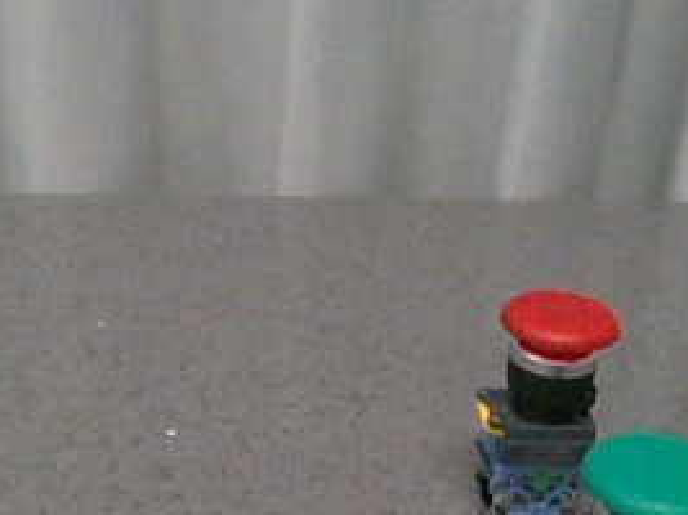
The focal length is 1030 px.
- How much distance separates the camera from pixel [19, 493] in centimetres? Round it.
- 37 centimetres
- Tell me how far into the scene pixel [362, 485] sits, measured from the camera. I need it in centimetres. Round it.
- 39 centimetres
- Camera-to-pixel [485, 449] range in centimetres? Round it.
- 38 centimetres
- Estimate the distance from the camera to pixel [122, 361]. I need it in centimetres. Round it.
- 47 centimetres
- What is the depth value of pixel [413, 297] in centimetres? Round it.
- 55 centimetres
- From this vantage point, how far off is pixel [243, 230] in centimetres? Round it.
- 64 centimetres
